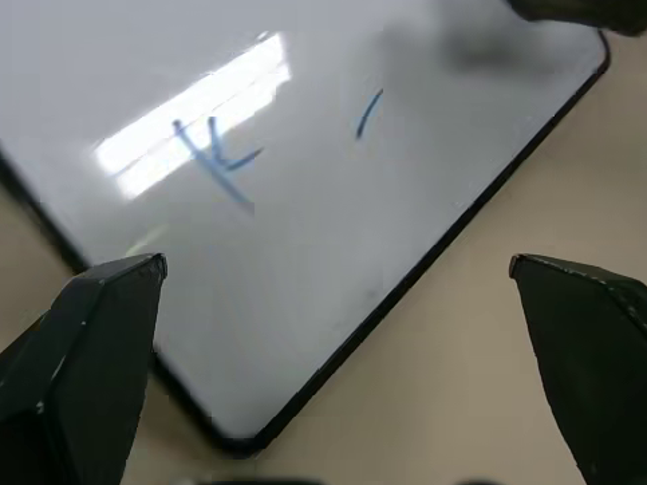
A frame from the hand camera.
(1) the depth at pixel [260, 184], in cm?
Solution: 16.4cm
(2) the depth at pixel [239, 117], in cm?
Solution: 16.3cm
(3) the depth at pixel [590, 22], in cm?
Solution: 17.8cm
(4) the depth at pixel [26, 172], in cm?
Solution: 13.0cm
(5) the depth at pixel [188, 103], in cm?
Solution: 15.5cm
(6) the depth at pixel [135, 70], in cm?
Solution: 14.8cm
